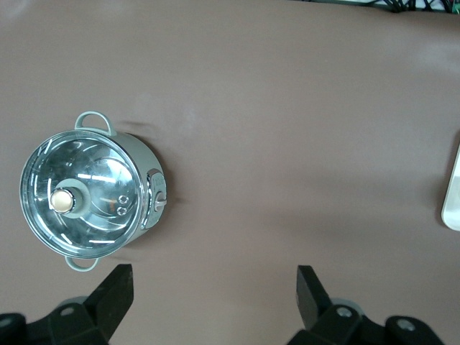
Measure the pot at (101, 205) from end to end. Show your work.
True size ≈ 26.5 cm
Endpoints: (34, 232), (147, 147)
Size in the image = sqrt((147 - 34)^2 + (232 - 147)^2) = 141 px
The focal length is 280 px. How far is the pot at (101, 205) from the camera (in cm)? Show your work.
Distance = focal length * true size / size in the image = 280 * 26.5 / 141 = 52.6 cm
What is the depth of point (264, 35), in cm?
58.7
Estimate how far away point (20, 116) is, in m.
0.649
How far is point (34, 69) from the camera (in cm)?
63.6
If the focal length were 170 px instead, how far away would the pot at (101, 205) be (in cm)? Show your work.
Distance = focal length * true size / size in the image = 170 * 26.5 / 141 = 32.0 cm
